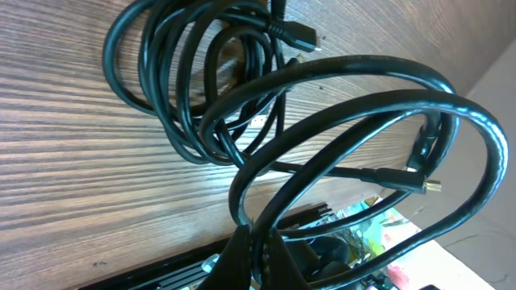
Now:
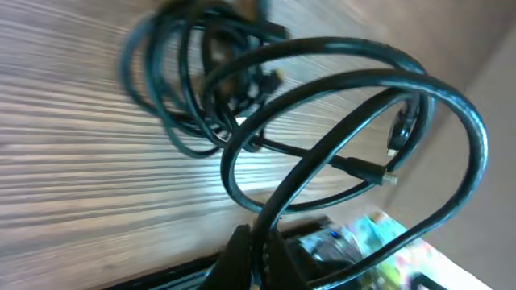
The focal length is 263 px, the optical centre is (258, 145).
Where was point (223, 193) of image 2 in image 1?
[223, 187]
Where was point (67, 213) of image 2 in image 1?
[46, 214]
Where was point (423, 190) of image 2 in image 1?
hidden
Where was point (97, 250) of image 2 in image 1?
[84, 249]
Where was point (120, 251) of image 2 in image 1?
[110, 248]
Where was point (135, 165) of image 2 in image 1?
[123, 161]
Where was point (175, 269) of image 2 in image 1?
[169, 261]
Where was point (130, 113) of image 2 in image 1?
[115, 103]
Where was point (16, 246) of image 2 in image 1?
out of view
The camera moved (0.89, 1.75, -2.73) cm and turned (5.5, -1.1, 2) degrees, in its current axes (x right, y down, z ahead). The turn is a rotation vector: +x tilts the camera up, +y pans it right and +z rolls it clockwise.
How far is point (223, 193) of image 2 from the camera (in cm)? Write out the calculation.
In image 1: (223, 187)
Lens distortion: small
With the camera's turn undone = (223, 187) rotated by (-5.5, 1.1, -2) degrees = (229, 214)
Parallax in y = 214 - 193 = 21 px
Pixels from centre = 214 - 145 = 69 px
Depth = (focal length * move down - pixels from centre * move ahead) / parallax = (263 * 1.75 - 69 * (-2.73)) / 21 = (460.25 - (-188.37)) / 21 = 648.62 / 21 = 30.9 cm
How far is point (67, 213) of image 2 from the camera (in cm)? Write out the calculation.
In image 1: (46, 214)
Lens distortion: small
With the camera's turn undone = (46, 214) rotated by (-5.5, 1.1, -2) degrees = (51, 248)
Parallax in y = 248 - 213 = 35 px
Pixels from centre = 248 - 145 = 103 px
Depth = (focal length * move down - pixels from centre * move ahead) / parallax = (263 * 1.75 - 103 * (-2.73)) / 35 = (460.25 - (-281.19)) / 35 = 741.44 / 35 = 21.2 cm
